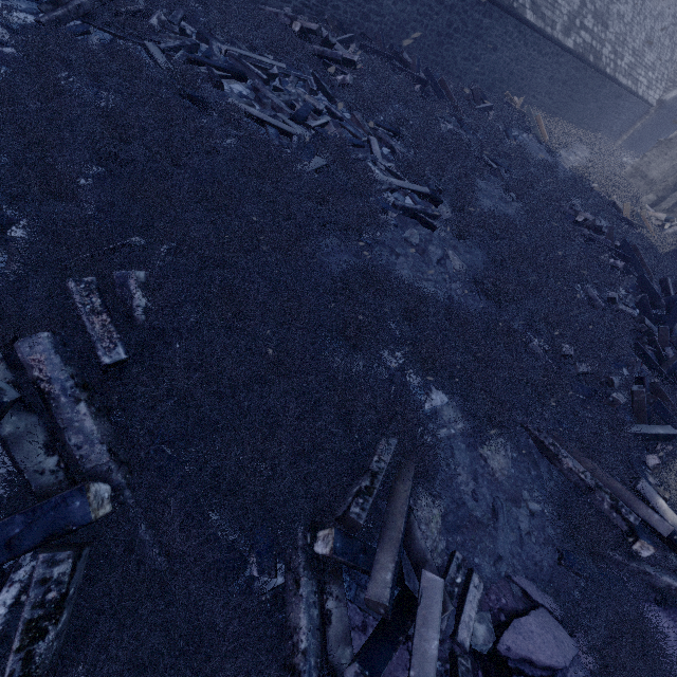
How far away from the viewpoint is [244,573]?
241 centimetres

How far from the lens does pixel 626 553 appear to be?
3.88 metres

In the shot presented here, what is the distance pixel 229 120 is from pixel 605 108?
24.7 m

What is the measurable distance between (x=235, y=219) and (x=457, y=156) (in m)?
7.59

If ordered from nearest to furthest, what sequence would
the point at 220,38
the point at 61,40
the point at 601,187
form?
the point at 61,40 < the point at 220,38 < the point at 601,187

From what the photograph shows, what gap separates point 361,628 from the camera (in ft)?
8.93

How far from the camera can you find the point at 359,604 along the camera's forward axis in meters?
2.86

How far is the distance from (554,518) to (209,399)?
13.9 feet

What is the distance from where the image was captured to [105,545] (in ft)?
7.38

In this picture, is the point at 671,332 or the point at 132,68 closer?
the point at 132,68

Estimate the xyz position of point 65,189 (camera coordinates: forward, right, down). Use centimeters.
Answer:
(373, -302, -164)

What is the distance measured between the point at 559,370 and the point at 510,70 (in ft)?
53.2

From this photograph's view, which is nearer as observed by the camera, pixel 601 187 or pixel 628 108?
pixel 601 187

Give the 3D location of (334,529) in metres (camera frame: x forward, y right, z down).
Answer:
(2.64, -0.03, 1.49)

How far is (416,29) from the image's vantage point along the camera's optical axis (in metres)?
11.9

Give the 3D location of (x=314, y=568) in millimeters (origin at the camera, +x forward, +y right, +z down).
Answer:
(2656, -187, 1805)

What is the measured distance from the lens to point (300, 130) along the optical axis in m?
6.65

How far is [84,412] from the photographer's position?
246 centimetres

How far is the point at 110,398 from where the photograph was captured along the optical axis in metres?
2.85

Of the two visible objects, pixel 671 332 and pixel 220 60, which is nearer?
pixel 220 60

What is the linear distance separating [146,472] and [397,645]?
7.41ft

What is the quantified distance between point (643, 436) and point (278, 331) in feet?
19.8

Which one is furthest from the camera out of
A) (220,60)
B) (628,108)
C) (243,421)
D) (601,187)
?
(628,108)
